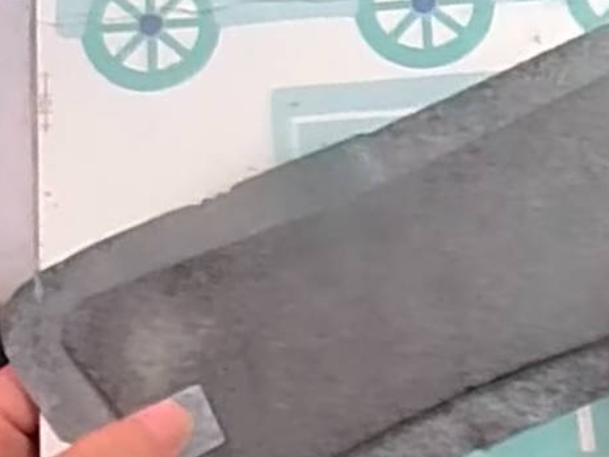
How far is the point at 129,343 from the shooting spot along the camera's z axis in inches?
10.83

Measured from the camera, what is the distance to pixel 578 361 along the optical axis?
0.893ft

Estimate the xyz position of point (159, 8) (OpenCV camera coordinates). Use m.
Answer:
(-0.045, -0.068, 0.304)

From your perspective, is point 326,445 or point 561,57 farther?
point 561,57

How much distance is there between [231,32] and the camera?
0.30 m

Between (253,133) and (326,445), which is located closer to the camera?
(326,445)

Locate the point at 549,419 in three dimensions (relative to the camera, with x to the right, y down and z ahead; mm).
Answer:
(68, 53, 269)

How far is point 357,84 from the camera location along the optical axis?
0.970 feet

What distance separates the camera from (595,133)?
0.28 m

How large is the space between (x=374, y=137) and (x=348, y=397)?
77mm

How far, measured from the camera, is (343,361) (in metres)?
0.27

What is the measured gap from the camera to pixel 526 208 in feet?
0.92

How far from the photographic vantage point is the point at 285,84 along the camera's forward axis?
296mm

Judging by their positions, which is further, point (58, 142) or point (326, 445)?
point (58, 142)

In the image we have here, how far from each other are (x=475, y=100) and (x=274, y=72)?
61 millimetres

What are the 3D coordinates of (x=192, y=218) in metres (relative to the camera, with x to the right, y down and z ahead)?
(-0.033, -0.003, 0.287)

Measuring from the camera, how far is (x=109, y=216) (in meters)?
0.29

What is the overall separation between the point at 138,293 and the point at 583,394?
128 mm

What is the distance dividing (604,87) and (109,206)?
0.15 meters

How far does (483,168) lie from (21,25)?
149 mm

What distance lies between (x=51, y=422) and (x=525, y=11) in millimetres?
186
